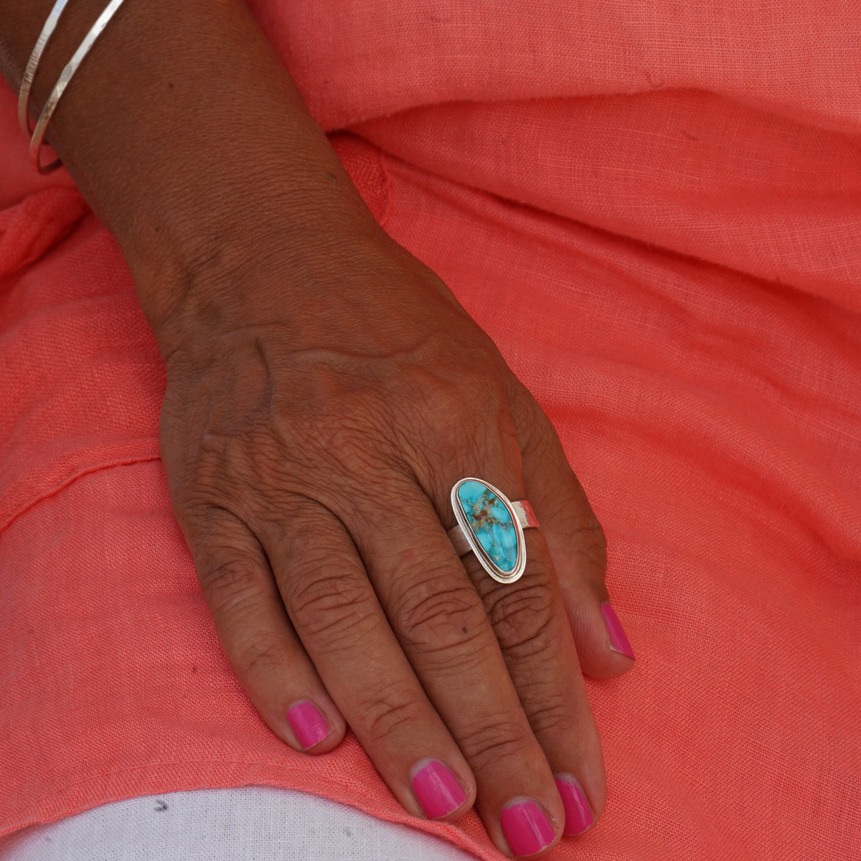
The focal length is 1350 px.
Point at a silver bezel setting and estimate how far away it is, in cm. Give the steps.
Position in the image: (477, 544)
Edges: (461, 478), (514, 581)
Apparent size = √((514 - 461)² + (581 - 478)²) = 116 px
Physical size ≈ 2.7 cm
Distance from the camera = focal length · physical size / apparent size = 1350 · 2.7 / 116 = 31.4 cm
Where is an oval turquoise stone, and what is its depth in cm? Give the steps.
Position in the image: (490, 524)
Edges: (468, 481), (513, 569)
Apparent size = √((513 - 468)² + (569 - 481)²) = 99 px
Physical size ≈ 2.4 cm
Distance from the camera = focal length · physical size / apparent size = 1350 · 2.4 / 99 = 32.7 cm
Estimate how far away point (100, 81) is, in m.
0.368
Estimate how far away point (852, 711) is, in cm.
35.9
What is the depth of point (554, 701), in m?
0.315
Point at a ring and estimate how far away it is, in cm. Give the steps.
Position in the image: (491, 528)
Edges: (461, 478), (519, 577)
Apparent size = √((519 - 461)² + (577 - 478)²) = 115 px
Physical size ≈ 2.7 cm
Distance from the camera = focal length · physical size / apparent size = 1350 · 2.7 / 115 = 31.7 cm
